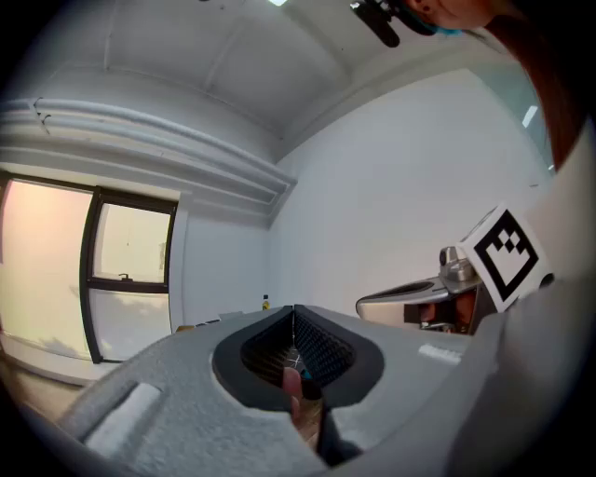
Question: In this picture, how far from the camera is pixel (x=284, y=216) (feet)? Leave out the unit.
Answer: 5.1

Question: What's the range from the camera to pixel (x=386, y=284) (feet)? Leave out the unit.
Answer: 2.5

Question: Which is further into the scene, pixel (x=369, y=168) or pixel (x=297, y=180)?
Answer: pixel (x=297, y=180)

